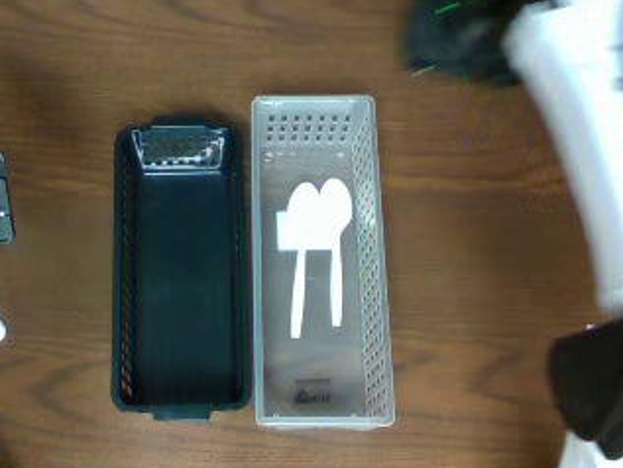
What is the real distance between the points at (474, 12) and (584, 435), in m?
0.265
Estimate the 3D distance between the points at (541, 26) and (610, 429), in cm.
23.2
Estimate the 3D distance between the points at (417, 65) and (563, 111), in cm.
20.7
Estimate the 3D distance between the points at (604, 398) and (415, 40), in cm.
31.7
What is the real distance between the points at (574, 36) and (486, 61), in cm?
18.1
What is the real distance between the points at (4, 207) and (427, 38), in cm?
34.3
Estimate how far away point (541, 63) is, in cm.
52.8
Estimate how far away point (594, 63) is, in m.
0.487
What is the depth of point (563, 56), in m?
0.503
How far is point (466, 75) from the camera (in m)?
0.699
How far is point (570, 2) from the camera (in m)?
0.493
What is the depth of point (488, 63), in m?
0.679
